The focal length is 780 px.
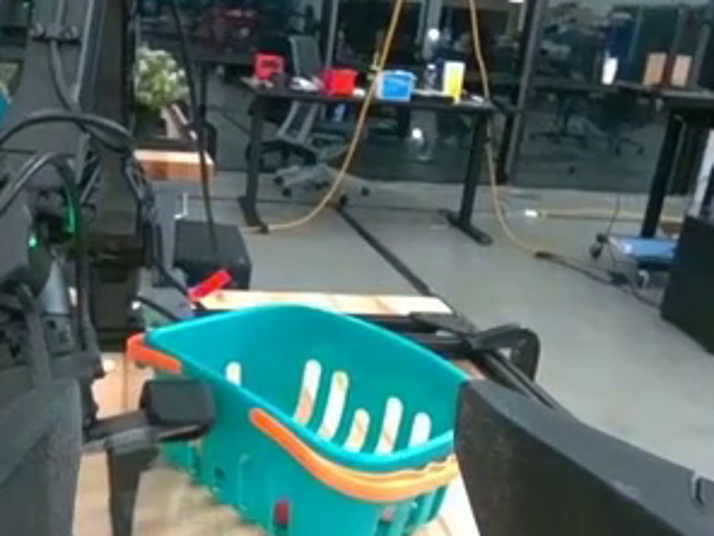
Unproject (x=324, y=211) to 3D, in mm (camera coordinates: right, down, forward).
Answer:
(-226, -360, 5010)

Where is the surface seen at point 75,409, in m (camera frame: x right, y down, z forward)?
(-0.036, 0.018, 0.094)

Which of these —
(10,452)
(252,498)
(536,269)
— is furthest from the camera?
(536,269)

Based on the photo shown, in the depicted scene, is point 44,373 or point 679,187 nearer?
point 44,373

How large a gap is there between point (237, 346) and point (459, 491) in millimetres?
197

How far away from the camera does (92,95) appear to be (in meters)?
0.50

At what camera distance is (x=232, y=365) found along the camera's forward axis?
616mm

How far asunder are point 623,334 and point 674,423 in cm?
85.8

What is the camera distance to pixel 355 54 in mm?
4838

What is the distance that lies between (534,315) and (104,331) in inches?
125.69

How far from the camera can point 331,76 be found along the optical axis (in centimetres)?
450.0

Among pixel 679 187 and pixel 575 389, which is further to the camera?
pixel 679 187

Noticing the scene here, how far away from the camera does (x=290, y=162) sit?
203.03 inches

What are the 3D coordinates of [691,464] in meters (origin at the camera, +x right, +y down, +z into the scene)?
(1.006, 0.605, 2.593)

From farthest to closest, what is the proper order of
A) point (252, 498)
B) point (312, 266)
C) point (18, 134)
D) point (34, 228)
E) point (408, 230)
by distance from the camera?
point (408, 230) > point (312, 266) > point (252, 498) > point (18, 134) > point (34, 228)

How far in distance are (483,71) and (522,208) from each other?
1038mm

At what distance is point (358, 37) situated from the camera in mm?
4810

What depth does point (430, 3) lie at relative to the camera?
4.88 m

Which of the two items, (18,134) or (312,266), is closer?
(18,134)

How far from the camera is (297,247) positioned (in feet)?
13.51

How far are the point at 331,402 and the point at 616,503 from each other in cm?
54.7

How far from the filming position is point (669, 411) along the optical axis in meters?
2.96

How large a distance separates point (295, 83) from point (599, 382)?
2396mm
